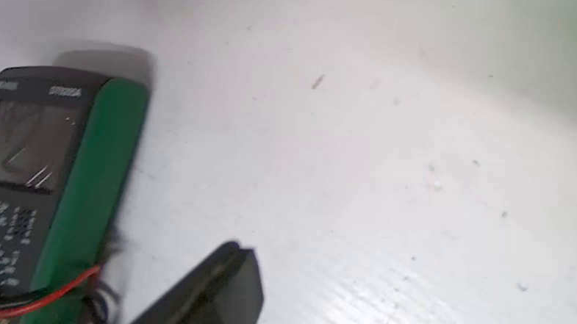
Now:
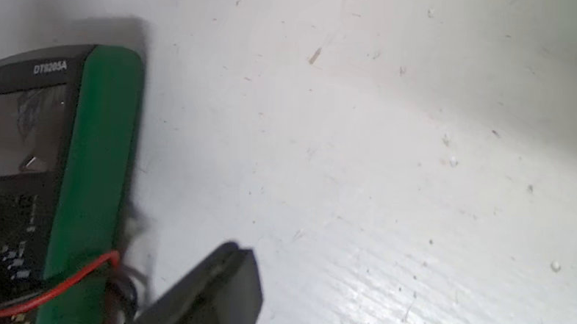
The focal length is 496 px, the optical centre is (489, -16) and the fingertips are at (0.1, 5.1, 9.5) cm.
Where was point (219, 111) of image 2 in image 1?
[222, 132]
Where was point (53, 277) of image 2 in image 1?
[38, 290]
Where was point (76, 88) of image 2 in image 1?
[85, 115]
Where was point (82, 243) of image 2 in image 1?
[71, 255]
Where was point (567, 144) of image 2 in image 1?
[540, 176]
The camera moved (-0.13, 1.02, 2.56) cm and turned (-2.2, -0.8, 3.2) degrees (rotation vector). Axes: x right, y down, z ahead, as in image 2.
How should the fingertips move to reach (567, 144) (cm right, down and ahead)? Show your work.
Same point in image 1: (540, 176)
Lens distortion: small, but non-square pixels can throw off triangulation
Depth ≈ 18.0 cm
Right of the camera ≈ 2.8 cm
Down from the camera ≈ 5.4 cm
From the fingertips = (right, down, depth) - fingertips = (2.8, 5.4, 18.0) - (0.1, 5.1, 9.5) = (2.7, 0.3, 8.5) cm
Is that point where the fingertips would close? no
